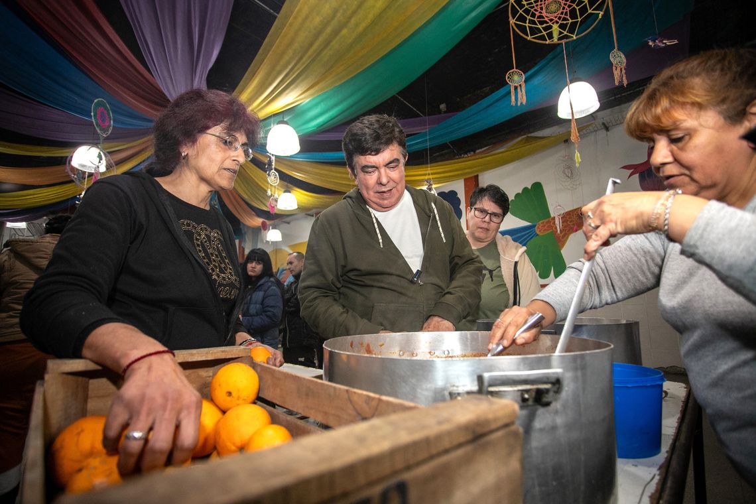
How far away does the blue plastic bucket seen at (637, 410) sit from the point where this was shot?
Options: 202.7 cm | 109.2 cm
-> 109.2 cm
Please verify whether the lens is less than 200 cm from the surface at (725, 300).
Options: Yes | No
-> Yes
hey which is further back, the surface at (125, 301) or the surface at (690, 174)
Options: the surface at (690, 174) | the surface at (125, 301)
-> the surface at (125, 301)
